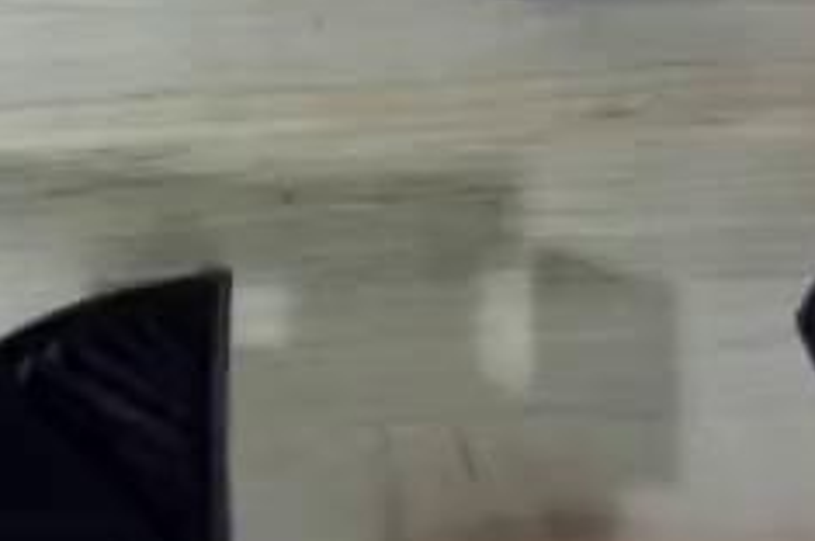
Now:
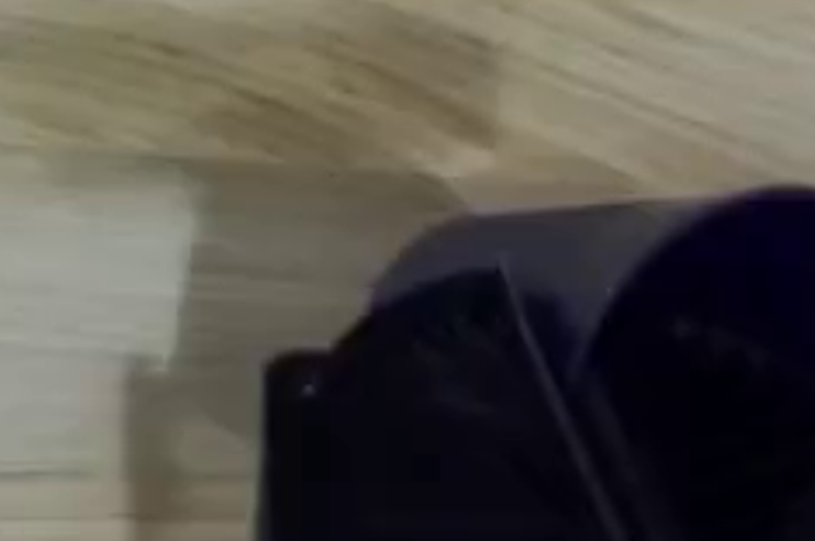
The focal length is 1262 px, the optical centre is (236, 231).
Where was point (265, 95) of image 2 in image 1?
out of view
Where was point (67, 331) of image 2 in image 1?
out of view
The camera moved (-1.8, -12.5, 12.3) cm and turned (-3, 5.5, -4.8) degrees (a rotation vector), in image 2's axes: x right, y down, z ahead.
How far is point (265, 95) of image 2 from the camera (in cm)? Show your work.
In image 1: out of view, so can't triangulate
Estimated depth ≈ 29.2 cm
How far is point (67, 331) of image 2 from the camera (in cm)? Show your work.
In image 1: out of view, so can't triangulate
Estimated depth ≈ 28.5 cm
